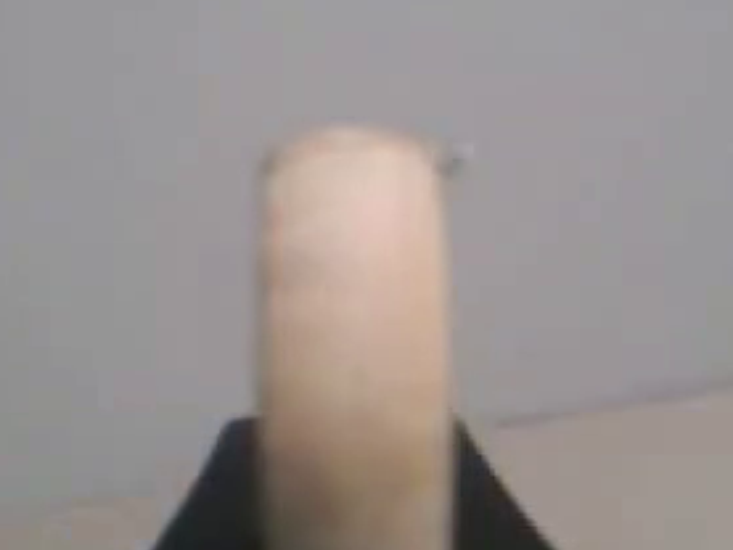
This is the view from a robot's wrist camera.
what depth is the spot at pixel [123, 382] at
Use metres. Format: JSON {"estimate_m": 0.649}
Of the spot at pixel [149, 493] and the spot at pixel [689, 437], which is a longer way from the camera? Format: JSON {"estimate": "spot at pixel [149, 493]"}
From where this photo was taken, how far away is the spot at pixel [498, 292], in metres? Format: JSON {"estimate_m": 0.512}
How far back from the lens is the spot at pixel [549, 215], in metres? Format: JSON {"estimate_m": 0.479}
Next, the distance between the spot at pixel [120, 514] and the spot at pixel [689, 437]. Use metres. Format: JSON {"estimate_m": 0.336}
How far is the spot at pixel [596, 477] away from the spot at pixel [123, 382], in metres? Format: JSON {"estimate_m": 0.258}
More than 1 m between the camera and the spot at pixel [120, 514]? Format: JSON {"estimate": false}
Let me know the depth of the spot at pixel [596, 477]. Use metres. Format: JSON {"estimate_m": 0.495}
